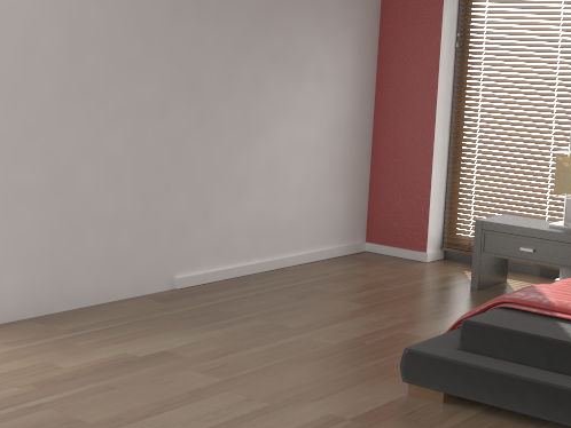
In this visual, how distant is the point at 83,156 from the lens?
16.7 ft

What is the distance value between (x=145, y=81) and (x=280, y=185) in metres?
1.35

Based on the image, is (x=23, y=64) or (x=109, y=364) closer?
(x=109, y=364)

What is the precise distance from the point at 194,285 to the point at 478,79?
2.41m

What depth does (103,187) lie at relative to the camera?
17.1ft

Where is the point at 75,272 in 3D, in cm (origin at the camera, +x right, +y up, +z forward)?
(-104, -29, 515)

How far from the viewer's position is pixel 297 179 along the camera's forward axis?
21.3 feet

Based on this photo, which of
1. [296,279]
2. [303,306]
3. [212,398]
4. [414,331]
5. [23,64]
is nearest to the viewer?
[212,398]

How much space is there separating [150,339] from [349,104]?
2694 mm

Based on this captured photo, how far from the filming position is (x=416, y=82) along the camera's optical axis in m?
6.84

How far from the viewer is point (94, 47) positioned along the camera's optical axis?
5027 millimetres

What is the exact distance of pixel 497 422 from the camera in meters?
3.81

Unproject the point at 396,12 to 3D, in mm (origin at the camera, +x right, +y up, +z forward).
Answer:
(760, 1392, 6890)

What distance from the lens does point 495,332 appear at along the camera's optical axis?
3.97 metres

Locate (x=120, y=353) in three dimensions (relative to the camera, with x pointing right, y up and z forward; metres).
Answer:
(-0.70, -0.59, 4.47)

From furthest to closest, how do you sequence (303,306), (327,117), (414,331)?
(327,117) > (303,306) > (414,331)

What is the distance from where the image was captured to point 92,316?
5055mm

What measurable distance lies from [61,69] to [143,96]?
1.84ft

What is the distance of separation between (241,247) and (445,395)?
2361 mm

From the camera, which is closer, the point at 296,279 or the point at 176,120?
the point at 176,120

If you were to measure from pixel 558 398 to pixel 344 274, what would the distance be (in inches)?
110

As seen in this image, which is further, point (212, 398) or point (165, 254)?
point (165, 254)

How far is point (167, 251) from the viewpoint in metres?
5.64
